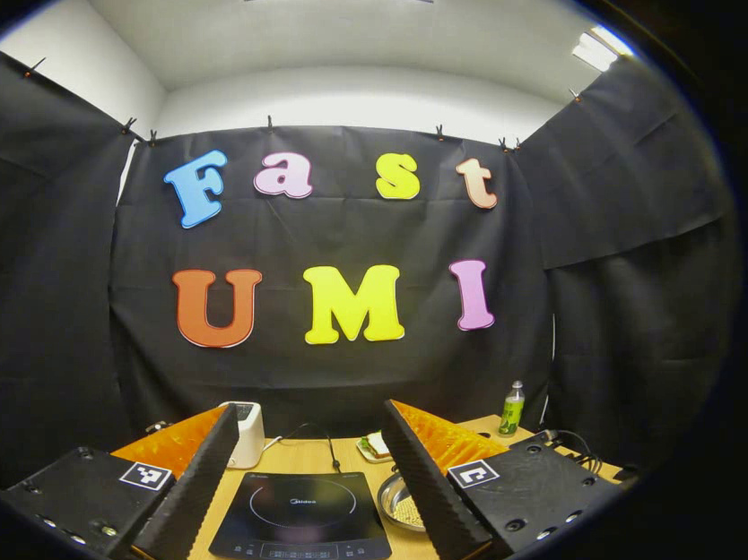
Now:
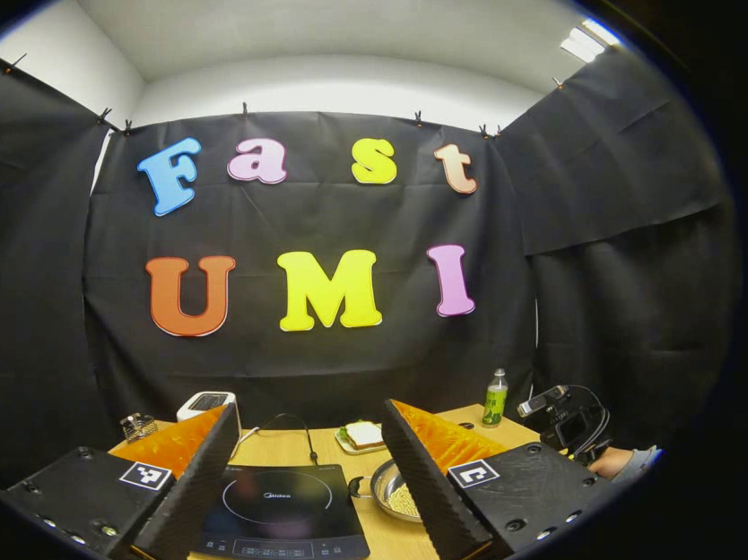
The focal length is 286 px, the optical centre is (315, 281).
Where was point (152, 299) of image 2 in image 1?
[179, 310]
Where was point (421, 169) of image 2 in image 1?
[444, 184]
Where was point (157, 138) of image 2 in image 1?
[183, 149]
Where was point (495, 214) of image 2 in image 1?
[515, 229]
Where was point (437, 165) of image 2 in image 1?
[459, 180]
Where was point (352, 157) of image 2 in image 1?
[377, 172]
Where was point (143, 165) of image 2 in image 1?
[169, 176]
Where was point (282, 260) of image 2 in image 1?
[307, 274]
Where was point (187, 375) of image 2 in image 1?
[212, 386]
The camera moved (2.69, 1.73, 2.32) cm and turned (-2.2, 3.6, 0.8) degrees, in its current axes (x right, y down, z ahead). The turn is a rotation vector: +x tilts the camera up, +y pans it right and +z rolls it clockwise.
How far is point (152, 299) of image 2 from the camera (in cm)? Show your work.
Same point in image 1: (179, 310)
Lens distortion: too large to triangulate
Depth: about 84.2 cm
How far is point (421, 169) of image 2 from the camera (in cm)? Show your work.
Same point in image 1: (444, 184)
Lens distortion: too large to triangulate
Depth: about 106.9 cm
